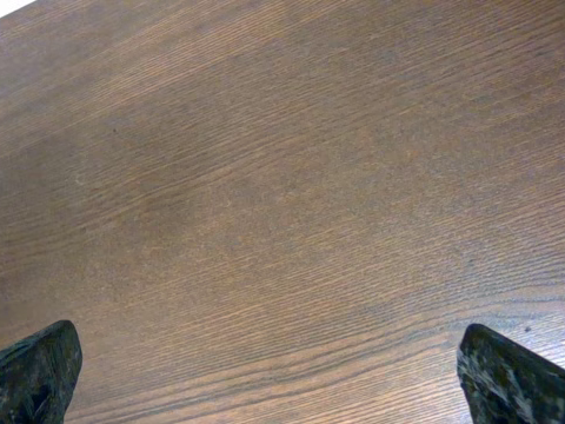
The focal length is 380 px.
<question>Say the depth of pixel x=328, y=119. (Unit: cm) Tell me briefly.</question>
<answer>The depth of pixel x=328, y=119 is 30.4 centimeters.</answer>
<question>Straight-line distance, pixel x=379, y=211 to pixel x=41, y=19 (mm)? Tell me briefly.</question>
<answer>A string stretched from pixel x=379, y=211 to pixel x=41, y=19 would measure 369 millimeters.</answer>
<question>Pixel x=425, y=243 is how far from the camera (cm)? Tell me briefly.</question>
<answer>From the viewpoint of this photo, pixel x=425, y=243 is 28.0 centimeters away.</answer>
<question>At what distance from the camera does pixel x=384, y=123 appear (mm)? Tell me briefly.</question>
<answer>Pixel x=384, y=123 lies at roughly 297 millimeters from the camera.</answer>
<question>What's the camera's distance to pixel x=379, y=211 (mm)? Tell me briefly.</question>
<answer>Pixel x=379, y=211 lies at roughly 288 millimeters from the camera.</answer>
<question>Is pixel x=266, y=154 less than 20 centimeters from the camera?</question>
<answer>No.</answer>
